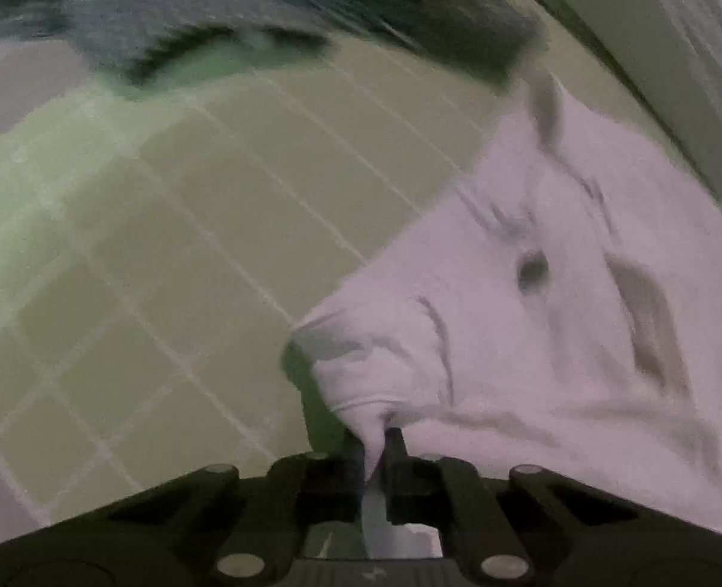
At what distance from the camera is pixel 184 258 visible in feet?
0.585

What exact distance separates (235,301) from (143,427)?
0.208 ft

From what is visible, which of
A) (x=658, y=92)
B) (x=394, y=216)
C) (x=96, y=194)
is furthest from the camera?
(x=658, y=92)

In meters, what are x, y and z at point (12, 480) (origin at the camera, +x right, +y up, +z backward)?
(-0.135, -0.068, -0.119)

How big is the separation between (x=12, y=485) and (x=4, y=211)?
0.123 m

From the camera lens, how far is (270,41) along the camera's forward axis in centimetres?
22.9

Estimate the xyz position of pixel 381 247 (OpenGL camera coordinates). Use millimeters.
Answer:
(10, 22, -210)

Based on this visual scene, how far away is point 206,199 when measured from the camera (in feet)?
0.632

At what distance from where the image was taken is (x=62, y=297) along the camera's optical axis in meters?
0.154

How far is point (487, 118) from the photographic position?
28.3cm

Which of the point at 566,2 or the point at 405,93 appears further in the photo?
the point at 566,2

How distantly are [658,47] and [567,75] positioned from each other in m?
0.142

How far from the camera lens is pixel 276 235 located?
19.6cm

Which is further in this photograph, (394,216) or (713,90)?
(713,90)

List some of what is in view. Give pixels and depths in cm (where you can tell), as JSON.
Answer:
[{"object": "green bed sheet", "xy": [134, 254], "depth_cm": 17.1}, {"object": "white shirt", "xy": [583, 314]}]

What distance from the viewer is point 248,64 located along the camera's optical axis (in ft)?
0.772

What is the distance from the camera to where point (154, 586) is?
48 millimetres

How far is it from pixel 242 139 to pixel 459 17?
0.184 metres
